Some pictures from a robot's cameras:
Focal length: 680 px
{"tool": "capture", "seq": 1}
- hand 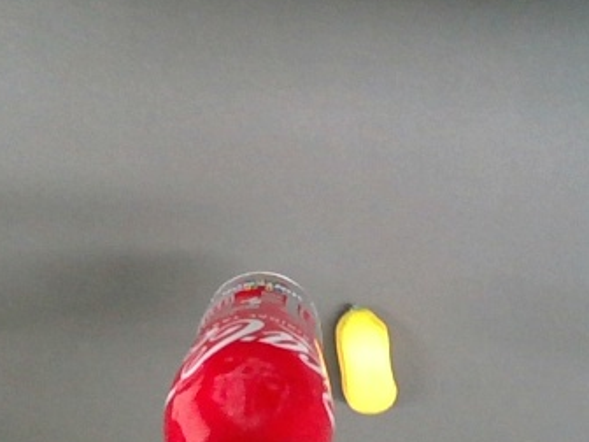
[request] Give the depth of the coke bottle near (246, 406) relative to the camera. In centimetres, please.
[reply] 16.1
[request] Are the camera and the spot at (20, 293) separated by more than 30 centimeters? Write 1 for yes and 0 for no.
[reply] 1
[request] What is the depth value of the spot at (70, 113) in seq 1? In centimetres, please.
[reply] 49.9
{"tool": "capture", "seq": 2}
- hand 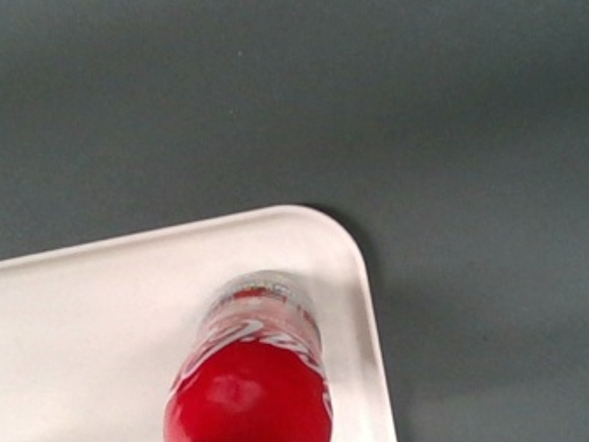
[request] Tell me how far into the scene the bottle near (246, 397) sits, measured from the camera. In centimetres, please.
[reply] 15.8
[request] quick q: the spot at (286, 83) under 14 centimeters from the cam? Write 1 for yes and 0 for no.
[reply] 0
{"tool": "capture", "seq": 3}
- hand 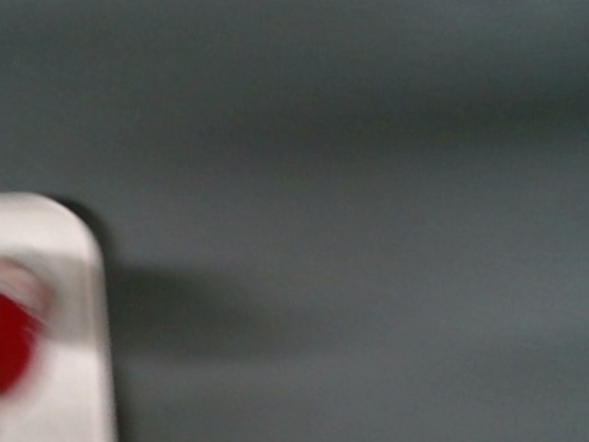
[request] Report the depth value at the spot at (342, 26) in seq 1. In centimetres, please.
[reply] 49.3
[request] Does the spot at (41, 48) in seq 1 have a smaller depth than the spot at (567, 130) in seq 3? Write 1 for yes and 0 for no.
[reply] 0
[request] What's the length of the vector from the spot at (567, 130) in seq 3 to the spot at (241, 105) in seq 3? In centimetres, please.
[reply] 17.3
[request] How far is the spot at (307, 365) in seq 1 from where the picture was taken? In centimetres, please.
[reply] 18.7
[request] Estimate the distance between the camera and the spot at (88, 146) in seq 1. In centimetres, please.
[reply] 50.5
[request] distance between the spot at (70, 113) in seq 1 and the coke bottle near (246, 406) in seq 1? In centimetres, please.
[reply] 39.2
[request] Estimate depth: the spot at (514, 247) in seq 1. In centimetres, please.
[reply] 53.2
